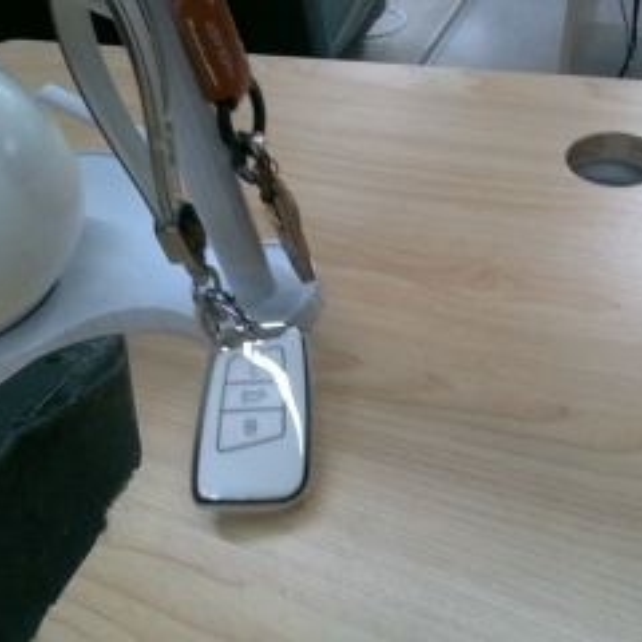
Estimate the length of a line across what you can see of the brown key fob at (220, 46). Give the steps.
True size ≈ 1.6 cm
Edge pixels: (191, 58), (239, 40)
Size in pixels = sqrt((239 - 191)^2 + (58 - 40)^2) = 51 px
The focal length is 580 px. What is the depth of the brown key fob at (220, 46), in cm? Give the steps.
Depth = focal length * true size / size in pixels = 580 * 1.6 / 51 = 18.2 cm
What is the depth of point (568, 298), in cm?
24.8
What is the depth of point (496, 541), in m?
0.186
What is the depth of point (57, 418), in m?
0.069
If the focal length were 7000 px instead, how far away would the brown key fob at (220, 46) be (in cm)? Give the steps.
Depth = focal length * true size / size in pixels = 7000 * 1.6 / 51 = 219.6 cm
